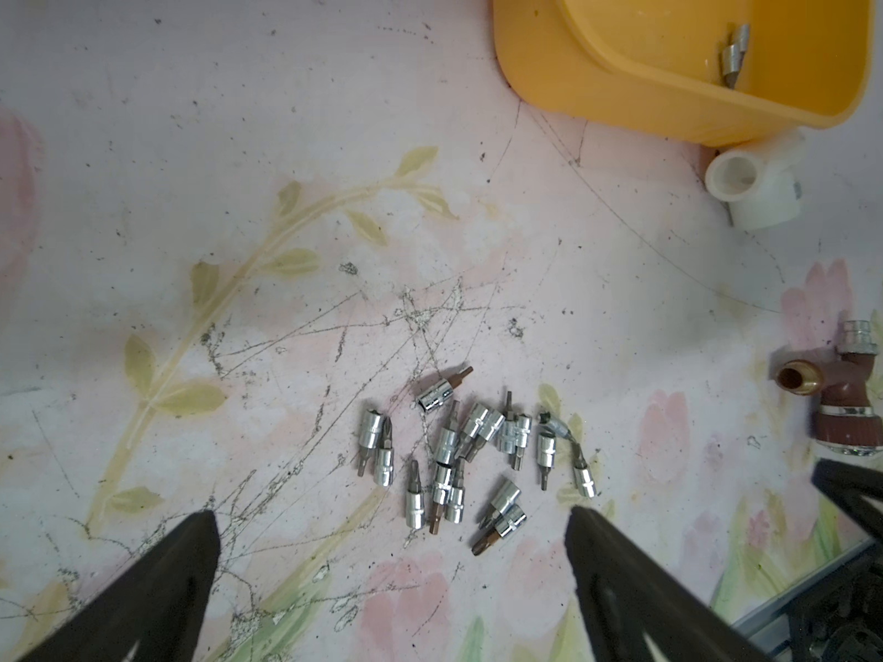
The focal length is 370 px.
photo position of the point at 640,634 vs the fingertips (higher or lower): lower
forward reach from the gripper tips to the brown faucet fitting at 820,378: 18 centimeters
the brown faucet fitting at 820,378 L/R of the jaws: right
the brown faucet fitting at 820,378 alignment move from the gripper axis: 34 centimeters to the right; 8 centimeters down
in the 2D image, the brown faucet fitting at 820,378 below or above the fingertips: above
